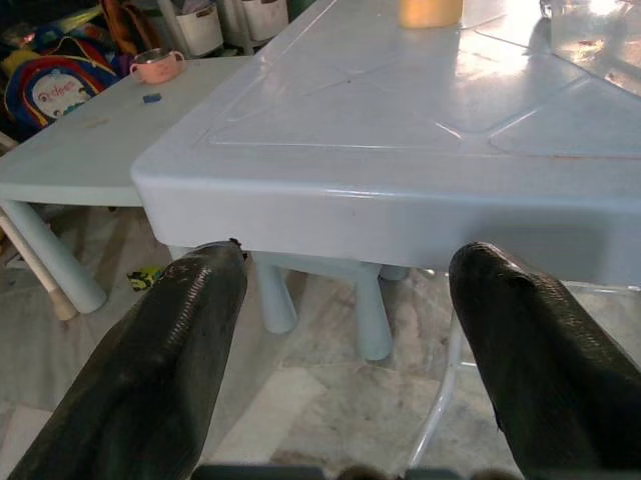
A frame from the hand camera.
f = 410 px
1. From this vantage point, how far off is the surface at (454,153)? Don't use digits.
One hundred seventy-seven millimetres.
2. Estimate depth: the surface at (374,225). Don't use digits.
One hundred seventy-four millimetres.
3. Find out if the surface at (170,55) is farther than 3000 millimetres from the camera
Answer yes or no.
No.
